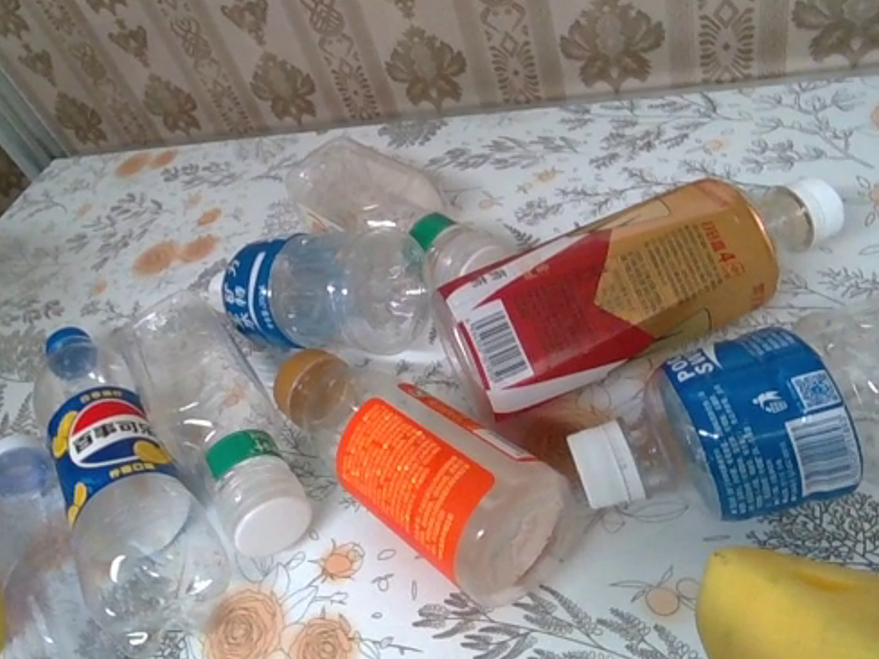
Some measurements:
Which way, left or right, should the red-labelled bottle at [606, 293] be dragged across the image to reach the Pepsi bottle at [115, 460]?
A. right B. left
B

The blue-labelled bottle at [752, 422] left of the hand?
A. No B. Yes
A

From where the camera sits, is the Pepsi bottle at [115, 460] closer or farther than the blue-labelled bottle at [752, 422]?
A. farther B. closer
A

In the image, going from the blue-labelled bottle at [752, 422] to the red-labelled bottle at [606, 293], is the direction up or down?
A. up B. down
A

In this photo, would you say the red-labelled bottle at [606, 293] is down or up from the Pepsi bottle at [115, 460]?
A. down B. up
B

